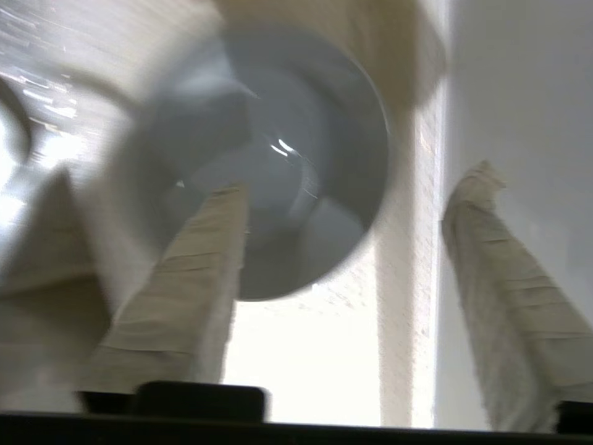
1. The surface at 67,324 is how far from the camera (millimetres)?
396
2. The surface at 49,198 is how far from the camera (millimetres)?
382
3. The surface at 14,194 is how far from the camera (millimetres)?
372
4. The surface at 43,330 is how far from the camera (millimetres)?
391
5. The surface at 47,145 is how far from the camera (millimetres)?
371
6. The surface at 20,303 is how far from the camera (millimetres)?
390
